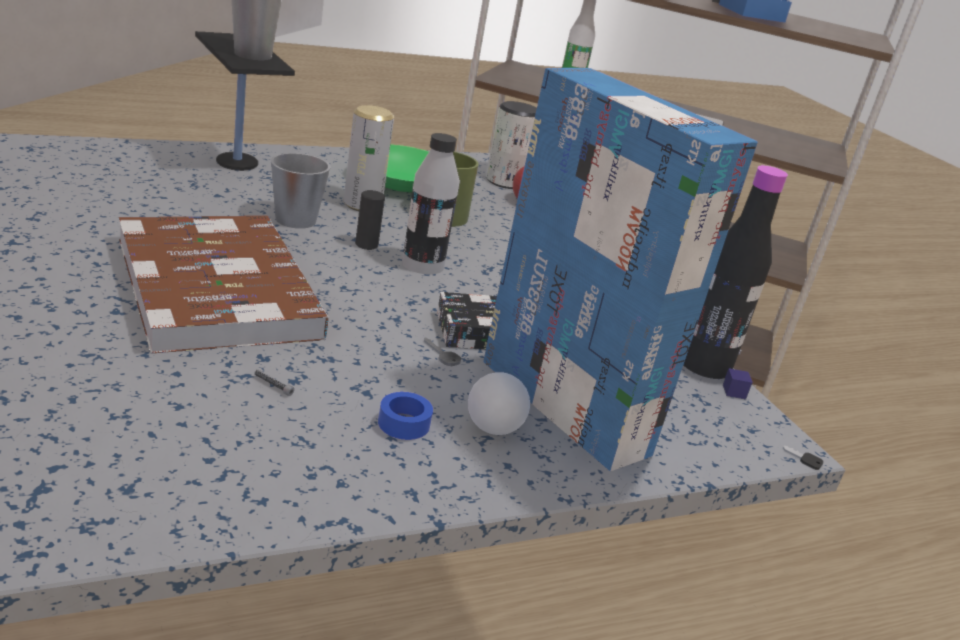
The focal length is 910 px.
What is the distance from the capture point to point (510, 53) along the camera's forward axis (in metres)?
2.297

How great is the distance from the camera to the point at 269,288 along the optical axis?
0.937m

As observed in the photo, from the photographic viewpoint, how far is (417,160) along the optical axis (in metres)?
1.395

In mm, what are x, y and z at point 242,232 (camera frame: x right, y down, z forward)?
(-273, -101, 1041)

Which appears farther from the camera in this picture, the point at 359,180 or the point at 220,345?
the point at 359,180

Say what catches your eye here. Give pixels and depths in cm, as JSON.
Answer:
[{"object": "book", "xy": [217, 283], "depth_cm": 92.6}]

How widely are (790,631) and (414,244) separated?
1.239m

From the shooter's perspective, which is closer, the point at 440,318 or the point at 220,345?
the point at 220,345

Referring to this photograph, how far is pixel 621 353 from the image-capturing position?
0.775 m

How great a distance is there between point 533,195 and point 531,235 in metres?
0.037

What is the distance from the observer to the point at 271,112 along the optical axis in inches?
161.79

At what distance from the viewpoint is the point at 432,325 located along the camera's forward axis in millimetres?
987

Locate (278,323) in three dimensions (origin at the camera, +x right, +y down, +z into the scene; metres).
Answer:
(-0.198, 0.003, 0.889)

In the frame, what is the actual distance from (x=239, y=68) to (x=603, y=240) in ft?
1.994

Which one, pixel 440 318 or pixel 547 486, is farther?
pixel 440 318

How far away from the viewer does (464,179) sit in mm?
1209

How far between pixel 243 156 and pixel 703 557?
129.3cm

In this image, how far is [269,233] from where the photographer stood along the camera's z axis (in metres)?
1.052
